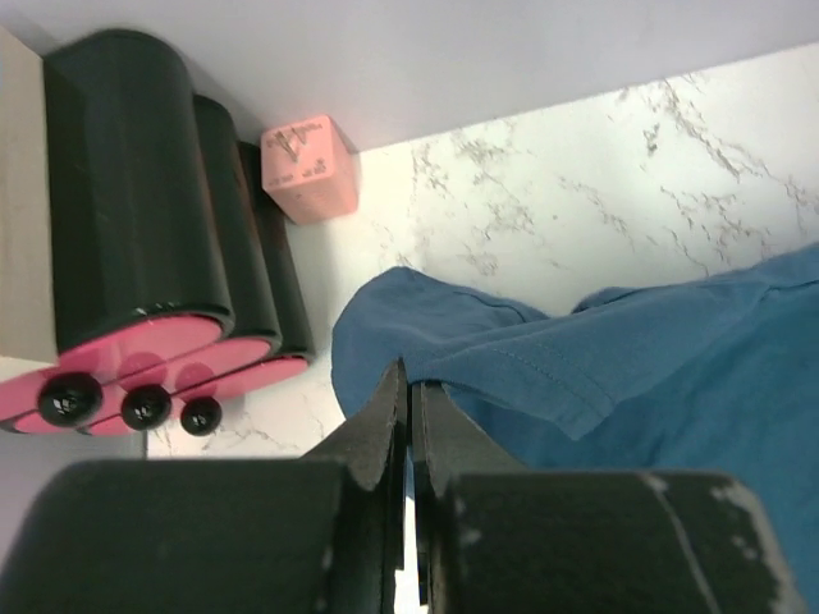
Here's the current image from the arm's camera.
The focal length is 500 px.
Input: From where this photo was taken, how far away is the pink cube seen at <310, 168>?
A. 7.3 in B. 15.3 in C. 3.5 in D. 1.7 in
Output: B
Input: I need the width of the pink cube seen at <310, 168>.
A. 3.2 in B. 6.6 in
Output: A
